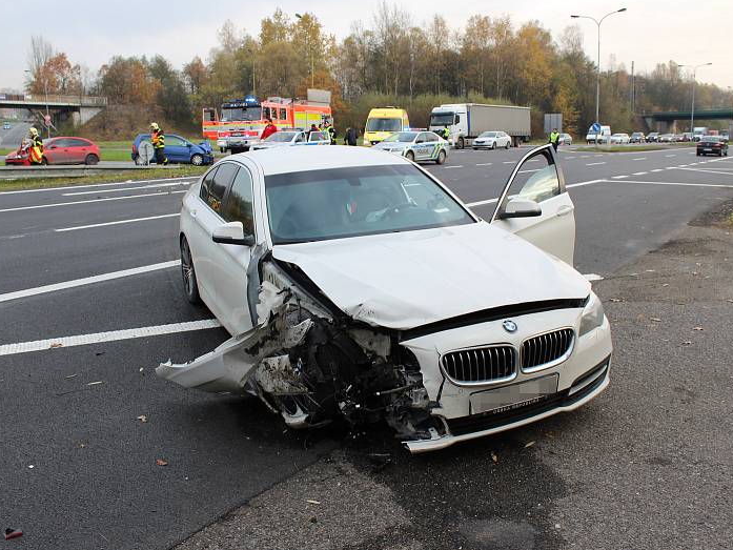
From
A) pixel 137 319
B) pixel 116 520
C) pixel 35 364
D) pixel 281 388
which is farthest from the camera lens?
pixel 137 319

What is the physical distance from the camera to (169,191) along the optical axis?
62.6 ft

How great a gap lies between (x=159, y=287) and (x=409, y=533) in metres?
5.47

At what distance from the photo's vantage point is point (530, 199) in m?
6.45

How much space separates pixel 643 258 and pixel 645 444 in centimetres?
625

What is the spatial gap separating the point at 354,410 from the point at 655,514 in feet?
4.91

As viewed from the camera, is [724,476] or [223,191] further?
[223,191]

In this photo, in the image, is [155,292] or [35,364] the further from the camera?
[155,292]

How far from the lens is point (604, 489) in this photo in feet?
11.3

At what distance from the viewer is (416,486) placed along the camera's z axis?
350 centimetres

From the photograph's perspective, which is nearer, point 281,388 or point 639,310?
point 281,388

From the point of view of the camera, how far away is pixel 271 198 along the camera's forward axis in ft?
16.9

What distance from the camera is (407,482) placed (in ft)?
11.6

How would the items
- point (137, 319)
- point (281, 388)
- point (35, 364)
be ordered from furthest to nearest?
point (137, 319), point (35, 364), point (281, 388)

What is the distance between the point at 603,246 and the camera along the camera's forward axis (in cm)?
1057

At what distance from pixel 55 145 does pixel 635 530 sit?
35122 mm

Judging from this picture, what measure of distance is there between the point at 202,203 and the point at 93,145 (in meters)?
31.4

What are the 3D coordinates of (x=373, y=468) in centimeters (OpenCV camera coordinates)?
(4, 98, 369)

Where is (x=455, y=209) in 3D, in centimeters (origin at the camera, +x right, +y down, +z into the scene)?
(67, -49, 543)

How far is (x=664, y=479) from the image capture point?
3.53 metres

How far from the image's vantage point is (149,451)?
395cm

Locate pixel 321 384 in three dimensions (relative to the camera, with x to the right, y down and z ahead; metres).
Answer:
(-0.23, 0.56, 3.74)

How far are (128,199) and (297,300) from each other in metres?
14.5
